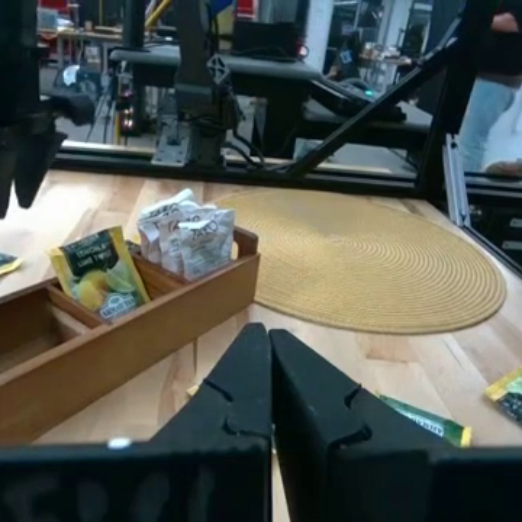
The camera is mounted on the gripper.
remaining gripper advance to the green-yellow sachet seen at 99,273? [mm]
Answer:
Approximately 231 mm.
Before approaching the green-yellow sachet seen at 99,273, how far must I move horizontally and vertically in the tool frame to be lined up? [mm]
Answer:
Shift 109 mm to the left and 69 mm down.
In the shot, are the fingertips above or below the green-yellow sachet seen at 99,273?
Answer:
In the shot, the fingertips are below the green-yellow sachet seen at 99,273.
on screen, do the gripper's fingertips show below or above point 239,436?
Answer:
In the image, the gripper's fingertips are above point 239,436.
